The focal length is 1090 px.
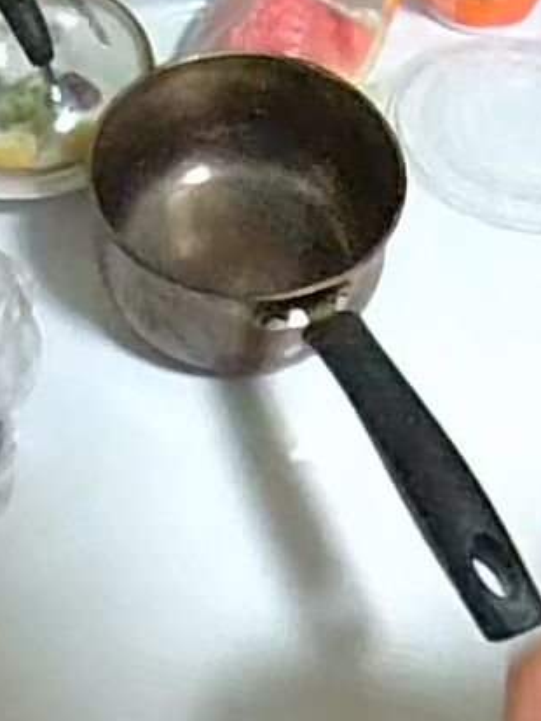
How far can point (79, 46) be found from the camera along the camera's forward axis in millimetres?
718

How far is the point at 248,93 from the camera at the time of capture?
0.627 metres

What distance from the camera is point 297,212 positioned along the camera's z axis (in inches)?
26.78

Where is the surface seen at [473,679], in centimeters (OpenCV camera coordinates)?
(8.7, 13.4, 51.1)

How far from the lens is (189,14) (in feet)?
2.564

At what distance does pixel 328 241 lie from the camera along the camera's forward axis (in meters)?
0.690

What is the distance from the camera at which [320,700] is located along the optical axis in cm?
50.7

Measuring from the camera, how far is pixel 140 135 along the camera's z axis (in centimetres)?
62.8

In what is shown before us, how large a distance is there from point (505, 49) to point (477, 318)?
19.9 centimetres

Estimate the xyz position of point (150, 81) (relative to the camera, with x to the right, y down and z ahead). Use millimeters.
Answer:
(-68, -159, 603)

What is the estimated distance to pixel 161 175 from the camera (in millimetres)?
651

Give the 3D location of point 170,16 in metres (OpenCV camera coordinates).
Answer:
(-0.075, -0.255, 0.778)

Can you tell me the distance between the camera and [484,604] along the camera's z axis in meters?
0.427

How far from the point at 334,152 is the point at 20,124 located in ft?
0.672
